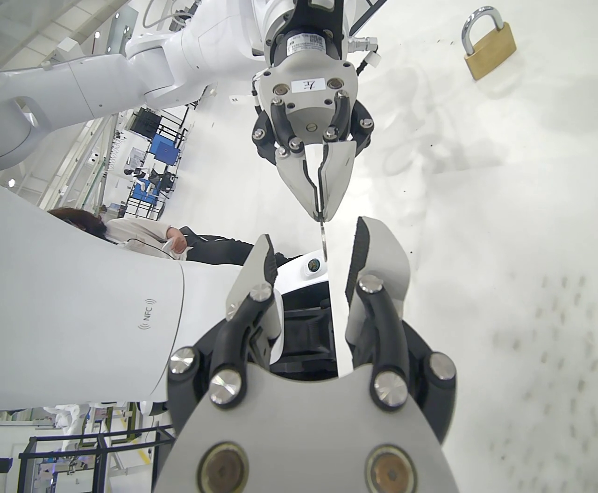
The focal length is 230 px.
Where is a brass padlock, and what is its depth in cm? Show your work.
Location: (482, 57)
Edges: (465, 53), (507, 23)
Size in the image = √((507 − 465)² + (53 − 23)²) = 52 px
True size ≈ 4.3 cm
Depth = focal length × true size / size in the image = 230 × 4.3 / 52 = 19.0 cm
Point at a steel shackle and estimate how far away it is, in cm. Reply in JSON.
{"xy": [484, 10], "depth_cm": 17.6}
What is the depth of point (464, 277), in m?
0.186
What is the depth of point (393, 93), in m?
0.313
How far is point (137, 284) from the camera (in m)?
0.289
